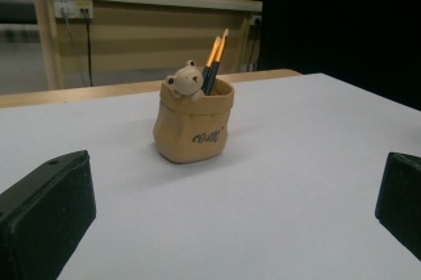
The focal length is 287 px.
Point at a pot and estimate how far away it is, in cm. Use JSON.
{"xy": [192, 124], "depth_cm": 28.5}
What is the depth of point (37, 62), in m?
2.617
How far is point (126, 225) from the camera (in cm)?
23.1
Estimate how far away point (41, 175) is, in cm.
7.5
